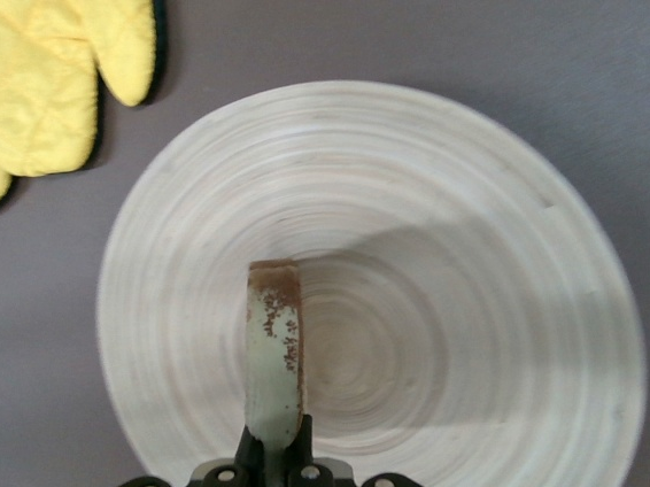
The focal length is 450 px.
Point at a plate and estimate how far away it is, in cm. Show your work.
Position in the image: (454, 288)
Edge pixels: (105, 252), (644, 351)
Size in pixels = √((644 − 105)² + (351 − 252)²) = 548 px
Actual size ≈ 29.2 cm
Distance = focal length × actual size / size in pixels = 450 × 29.2 / 548 = 24.0 cm
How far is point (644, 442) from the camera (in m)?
0.24
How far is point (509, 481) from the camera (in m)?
0.24
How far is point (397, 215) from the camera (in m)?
0.23
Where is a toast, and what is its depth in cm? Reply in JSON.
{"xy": [273, 346], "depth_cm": 13.2}
